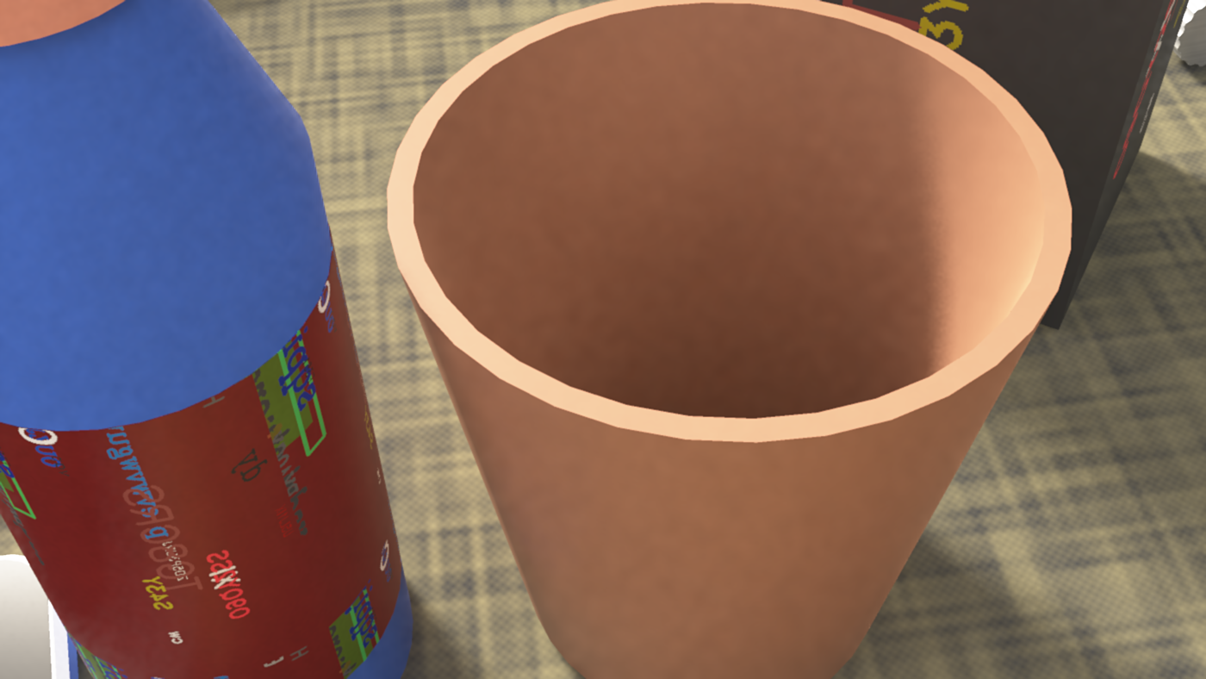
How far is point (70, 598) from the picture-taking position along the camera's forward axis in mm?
168

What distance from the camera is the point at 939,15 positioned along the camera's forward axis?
22.3cm

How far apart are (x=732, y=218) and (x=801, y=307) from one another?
0.02 metres

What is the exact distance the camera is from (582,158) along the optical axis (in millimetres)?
199

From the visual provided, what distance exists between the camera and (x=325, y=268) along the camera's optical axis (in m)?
0.15

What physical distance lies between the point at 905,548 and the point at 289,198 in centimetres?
9.0

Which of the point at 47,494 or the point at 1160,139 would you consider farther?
the point at 1160,139

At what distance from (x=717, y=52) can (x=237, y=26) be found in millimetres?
169

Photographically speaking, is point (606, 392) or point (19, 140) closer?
point (19, 140)

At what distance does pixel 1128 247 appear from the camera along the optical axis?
0.883ft

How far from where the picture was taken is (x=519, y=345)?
0.20 meters

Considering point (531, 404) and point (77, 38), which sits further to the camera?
point (531, 404)

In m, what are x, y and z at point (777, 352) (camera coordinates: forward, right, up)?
(0.223, 0.028, -0.002)

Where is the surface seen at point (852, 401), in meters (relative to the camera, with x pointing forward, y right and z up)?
(0.216, 0.039, -0.010)

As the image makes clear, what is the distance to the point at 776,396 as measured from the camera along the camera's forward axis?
22.8 cm

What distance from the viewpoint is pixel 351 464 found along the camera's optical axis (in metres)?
0.17

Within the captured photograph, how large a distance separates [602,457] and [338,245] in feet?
0.46
